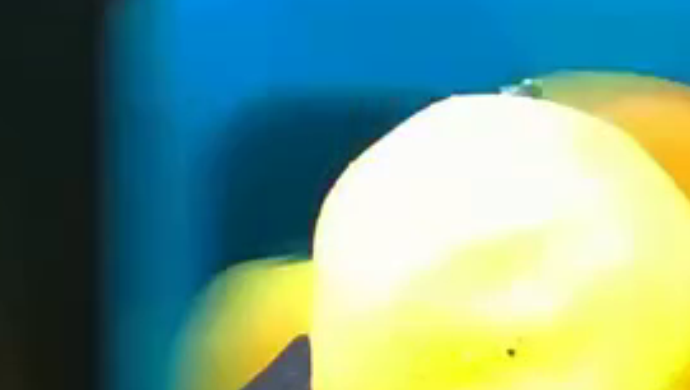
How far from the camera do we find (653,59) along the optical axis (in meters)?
0.166

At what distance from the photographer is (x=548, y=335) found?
0.075 m

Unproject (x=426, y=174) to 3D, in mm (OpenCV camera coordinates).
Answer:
(9, -2, 85)

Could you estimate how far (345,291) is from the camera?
0.083 metres

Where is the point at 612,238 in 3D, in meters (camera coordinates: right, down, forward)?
(0.026, 0.004, 0.078)

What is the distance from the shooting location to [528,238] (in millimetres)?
78

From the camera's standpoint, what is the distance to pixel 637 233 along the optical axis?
79mm

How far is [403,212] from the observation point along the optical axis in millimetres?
83

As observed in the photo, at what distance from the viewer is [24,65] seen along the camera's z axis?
0.623 ft

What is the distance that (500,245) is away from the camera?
7.8cm

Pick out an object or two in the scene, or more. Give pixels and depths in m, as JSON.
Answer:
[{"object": "yellow lemon", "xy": [520, 383], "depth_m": 0.075}]

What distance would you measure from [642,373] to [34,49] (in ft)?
0.518
